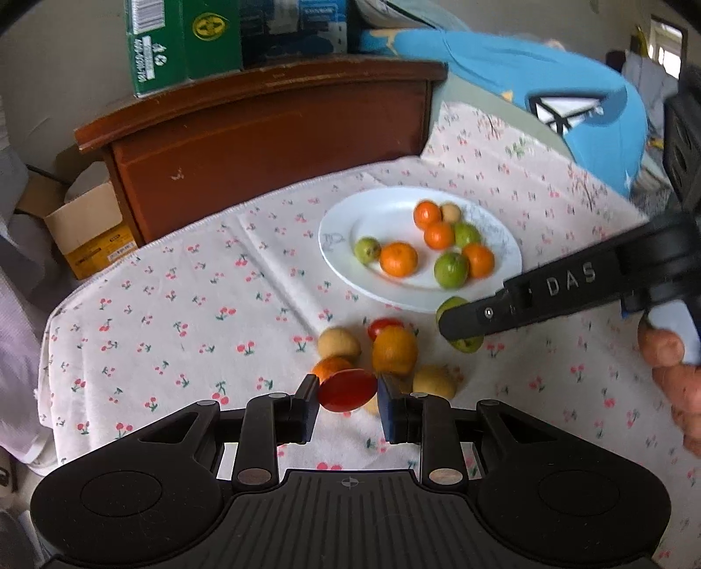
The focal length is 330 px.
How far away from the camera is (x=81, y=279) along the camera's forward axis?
15.39 inches

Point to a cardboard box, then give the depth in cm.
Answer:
(88,228), 35.2 cm

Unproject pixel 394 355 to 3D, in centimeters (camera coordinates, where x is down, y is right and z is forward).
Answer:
(3.3, 2.7, 20.2)

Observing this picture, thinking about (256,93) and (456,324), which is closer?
(456,324)

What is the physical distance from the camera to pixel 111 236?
15.60 inches

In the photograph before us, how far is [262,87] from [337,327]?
0.856 ft

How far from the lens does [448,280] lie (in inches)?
10.12

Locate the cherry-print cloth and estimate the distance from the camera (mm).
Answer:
(175, 306), 265 mm

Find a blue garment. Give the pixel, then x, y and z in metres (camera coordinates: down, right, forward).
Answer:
[547,88], at (-0.262, 0.238, 0.280)

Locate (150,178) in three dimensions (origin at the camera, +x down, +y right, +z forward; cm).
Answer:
(-13.3, -21.6, 28.3)

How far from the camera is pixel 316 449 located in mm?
184

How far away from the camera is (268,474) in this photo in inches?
2.44

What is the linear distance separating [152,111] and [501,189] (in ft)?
1.432

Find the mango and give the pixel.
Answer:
(466, 344)

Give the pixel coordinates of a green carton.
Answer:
[184,39]

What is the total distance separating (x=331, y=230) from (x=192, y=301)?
0.487 ft

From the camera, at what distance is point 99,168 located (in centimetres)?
43.8

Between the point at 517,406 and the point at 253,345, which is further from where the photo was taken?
the point at 253,345

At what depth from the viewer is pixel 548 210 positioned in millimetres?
360

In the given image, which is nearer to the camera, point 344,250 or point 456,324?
point 456,324

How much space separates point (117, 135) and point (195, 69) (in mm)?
99

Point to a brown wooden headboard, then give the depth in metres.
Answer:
[272,131], 0.333 metres

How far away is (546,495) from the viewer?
48 millimetres
